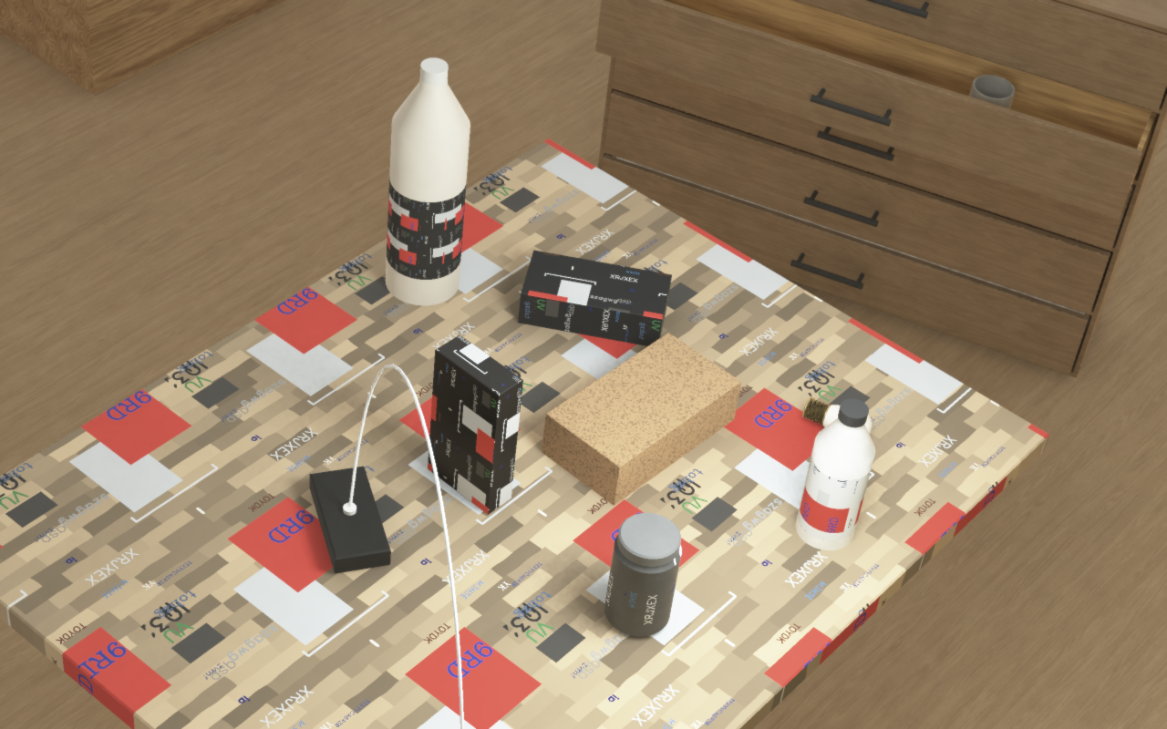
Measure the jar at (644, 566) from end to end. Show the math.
Actual span ≈ 13.1 cm
Edges: (633, 635), (653, 513)
Span in pixels = √((653 − 633)² + (635 − 513)²) = 124 px
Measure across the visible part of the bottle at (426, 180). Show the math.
Actual span ≈ 8.5 cm
Edges: (389, 178), (465, 184)
Span in pixels = √((465 − 389)² + (184 − 178)²) = 76 px
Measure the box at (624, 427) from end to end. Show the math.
Actual span ≈ 21.3 cm
Edges: (565, 470), (714, 363)
Span in pixels = √((714 − 565)² + (470 − 363)²) = 183 px
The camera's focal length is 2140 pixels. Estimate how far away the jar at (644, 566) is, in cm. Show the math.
Distance = focal length × actual span / span in pixels = 2140 × 13.1 / 124 = 226.1 cm
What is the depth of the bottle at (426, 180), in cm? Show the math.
Distance = focal length × actual span / span in pixels = 2140 × 8.5 / 76 = 239.3 cm
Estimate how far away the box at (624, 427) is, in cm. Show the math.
Distance = focal length × actual span / span in pixels = 2140 × 21.3 / 183 = 249.1 cm
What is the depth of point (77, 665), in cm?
208.3
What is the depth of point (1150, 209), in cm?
399.5
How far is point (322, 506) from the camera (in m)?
2.235
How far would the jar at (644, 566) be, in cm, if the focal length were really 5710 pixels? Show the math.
Distance = focal length × actual span / span in pixels = 5710 × 13.1 / 124 = 603.2 cm
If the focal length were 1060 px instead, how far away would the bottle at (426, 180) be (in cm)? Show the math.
Distance = focal length × actual span / span in pixels = 1060 × 8.5 / 76 = 118.6 cm
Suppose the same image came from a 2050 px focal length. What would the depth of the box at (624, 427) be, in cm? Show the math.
Distance = focal length × actual span / span in pixels = 2050 × 21.3 / 183 = 238.6 cm
